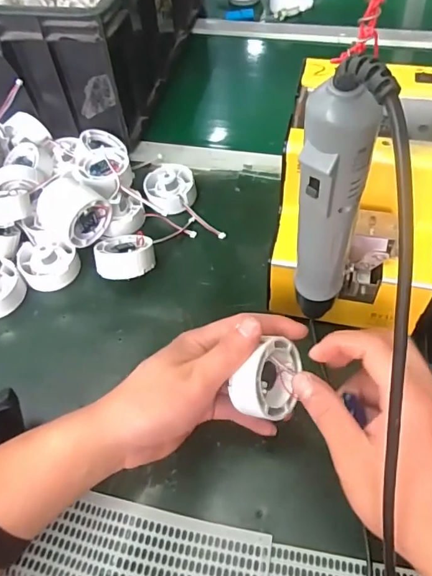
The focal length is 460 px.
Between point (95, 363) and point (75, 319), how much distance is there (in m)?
0.052

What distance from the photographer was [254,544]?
0.314 meters

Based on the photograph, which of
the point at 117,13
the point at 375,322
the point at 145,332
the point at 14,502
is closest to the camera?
the point at 14,502

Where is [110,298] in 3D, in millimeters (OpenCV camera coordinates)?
(-99, 9, 439)

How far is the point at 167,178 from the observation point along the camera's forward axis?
1.598ft

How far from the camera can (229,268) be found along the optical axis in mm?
441

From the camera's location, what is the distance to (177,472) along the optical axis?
1.113ft

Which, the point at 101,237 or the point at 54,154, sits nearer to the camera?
the point at 101,237

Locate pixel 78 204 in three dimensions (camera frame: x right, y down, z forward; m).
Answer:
(-0.130, -0.080, 0.434)

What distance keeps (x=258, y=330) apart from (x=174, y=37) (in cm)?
58.3

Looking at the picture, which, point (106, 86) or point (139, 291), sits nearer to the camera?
point (139, 291)

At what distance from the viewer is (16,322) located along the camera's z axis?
430 millimetres

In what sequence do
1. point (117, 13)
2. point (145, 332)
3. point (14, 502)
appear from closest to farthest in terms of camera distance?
point (14, 502) → point (145, 332) → point (117, 13)

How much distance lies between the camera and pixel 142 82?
0.582m

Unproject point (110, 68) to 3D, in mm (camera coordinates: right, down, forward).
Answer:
(-110, -229, 467)

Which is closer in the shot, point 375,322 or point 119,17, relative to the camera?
point 375,322

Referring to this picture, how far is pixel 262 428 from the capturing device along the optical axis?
327mm

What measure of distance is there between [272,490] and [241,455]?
0.032m

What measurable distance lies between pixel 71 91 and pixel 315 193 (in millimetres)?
396

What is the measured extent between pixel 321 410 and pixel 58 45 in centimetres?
42.8

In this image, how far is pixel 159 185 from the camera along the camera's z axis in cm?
49.6

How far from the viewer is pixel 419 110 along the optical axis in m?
0.369

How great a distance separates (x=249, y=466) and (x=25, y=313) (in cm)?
24.5
